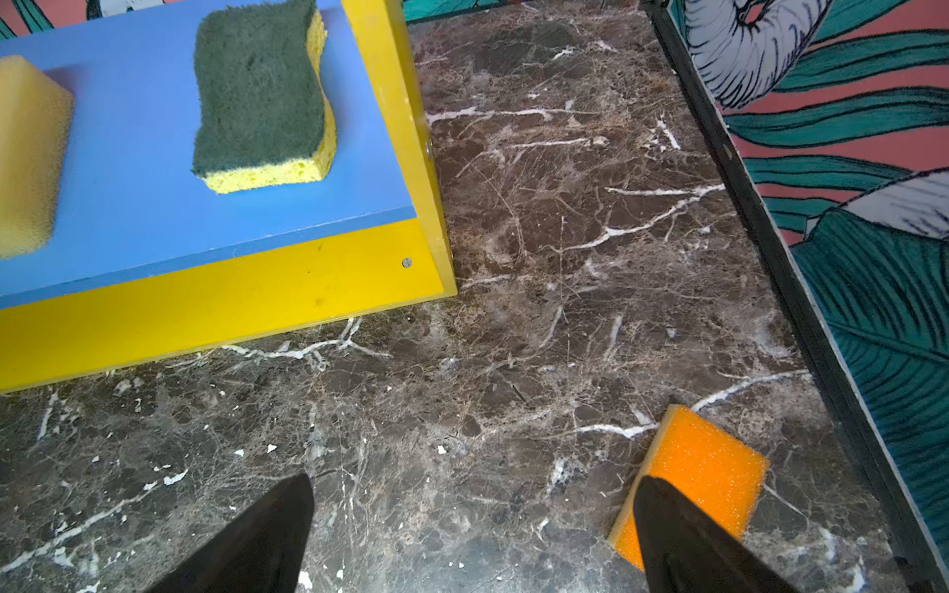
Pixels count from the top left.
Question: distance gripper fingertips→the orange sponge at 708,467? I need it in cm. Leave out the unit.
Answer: 24.3

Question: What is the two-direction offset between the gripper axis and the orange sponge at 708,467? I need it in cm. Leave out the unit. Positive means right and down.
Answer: 17.9, 12.4

